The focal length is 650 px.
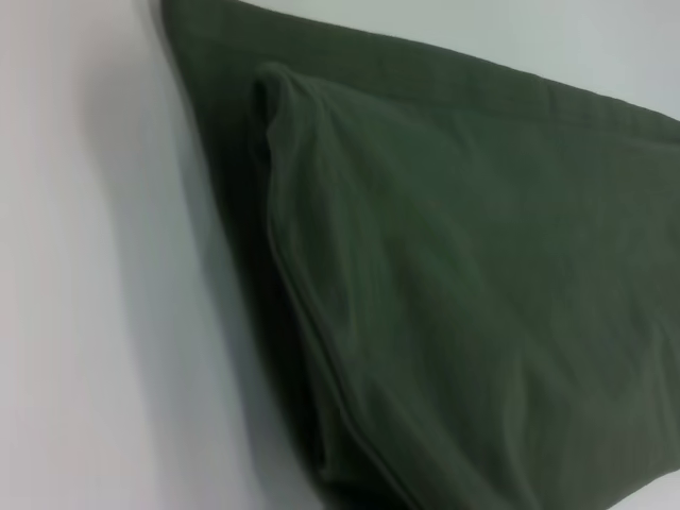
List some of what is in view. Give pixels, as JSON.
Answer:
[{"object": "shirt", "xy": [446, 276]}]

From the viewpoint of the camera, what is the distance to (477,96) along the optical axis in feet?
1.137

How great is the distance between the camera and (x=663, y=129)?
48.3 centimetres

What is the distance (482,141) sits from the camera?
0.339 m

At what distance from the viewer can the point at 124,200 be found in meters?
0.202

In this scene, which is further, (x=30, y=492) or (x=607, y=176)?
(x=607, y=176)

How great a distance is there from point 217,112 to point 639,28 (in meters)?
0.435

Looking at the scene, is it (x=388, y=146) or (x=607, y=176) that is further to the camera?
(x=607, y=176)

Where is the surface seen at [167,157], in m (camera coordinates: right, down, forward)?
(-0.055, -0.033, 0.216)

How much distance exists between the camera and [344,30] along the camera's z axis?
0.290 meters

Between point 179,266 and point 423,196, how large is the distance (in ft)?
0.416

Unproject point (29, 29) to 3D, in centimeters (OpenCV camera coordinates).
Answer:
(-9.2, -6.9, 19.7)

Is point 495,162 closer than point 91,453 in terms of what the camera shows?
No

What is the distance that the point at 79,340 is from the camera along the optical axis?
18.1 cm

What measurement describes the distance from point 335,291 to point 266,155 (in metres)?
0.056

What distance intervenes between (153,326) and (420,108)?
0.587 feet

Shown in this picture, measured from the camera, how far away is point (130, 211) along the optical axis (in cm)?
20.2

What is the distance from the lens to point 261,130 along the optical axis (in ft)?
0.791
